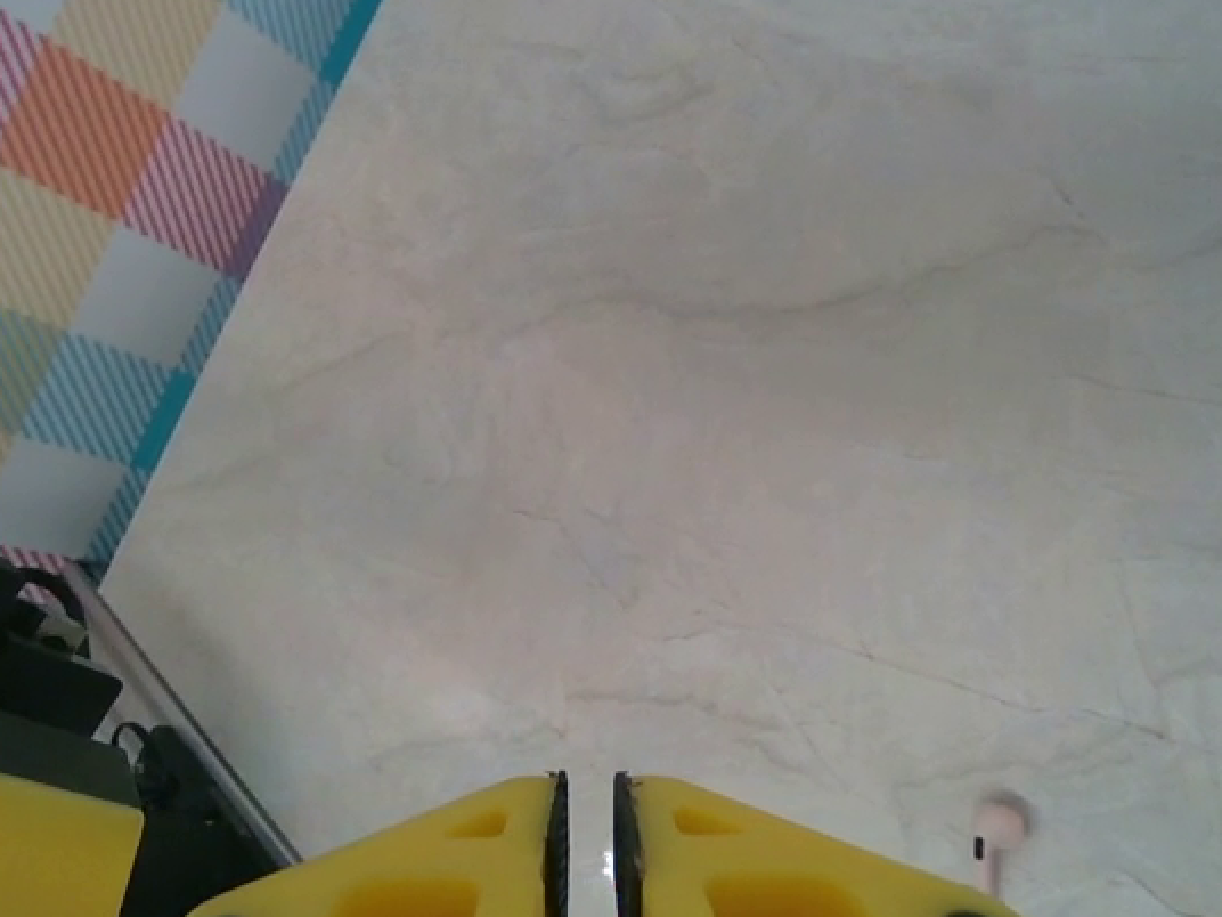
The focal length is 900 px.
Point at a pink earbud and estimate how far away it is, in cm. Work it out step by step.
Position in the image: (997, 820)
Edges: (1003, 790), (1003, 879)
Apparent size = 879 - 790 = 89 px
Actual size ~ 2.9 cm
Distance = focal length * actual size / apparent size = 900 * 2.9 / 89 = 29.3 cm
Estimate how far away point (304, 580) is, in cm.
54.6
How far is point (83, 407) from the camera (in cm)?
68.2
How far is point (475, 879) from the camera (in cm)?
6.8
